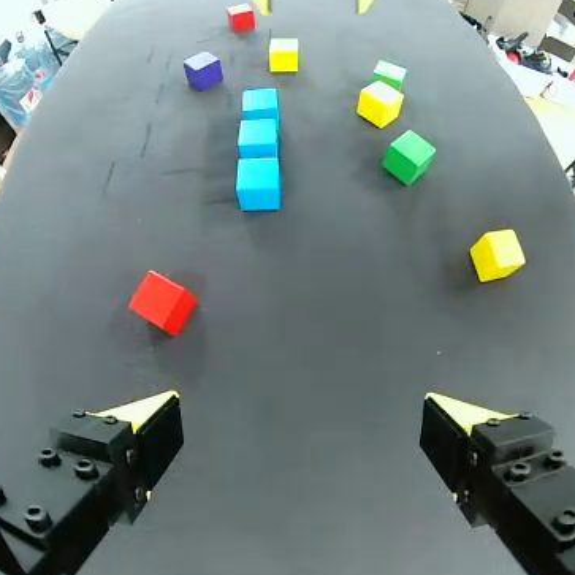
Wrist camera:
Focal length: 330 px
**Which side of the red cube at pixel (163, 301), left or right from the camera's view, is nearer to the yellow cube at pixel (498, 257) for a hand to reach in?**
right

**Which direction, left or right, should a viewer glance to move from the blue cube at pixel (258, 175) over to the green cube at pixel (409, 154) in this picture?**
right

**After mirroring the image left-to-right, is the green cube at pixel (409, 154) on the right or left side?**
left

**To tow the small purple cube at pixel (201, 67) over to the yellow cube at pixel (498, 257), which way should the robot drag it, right or left?**
right

**Suppose the lens faces south horizontally: is the red cube at pixel (163, 301) more to the east or west of the image centre?**
east

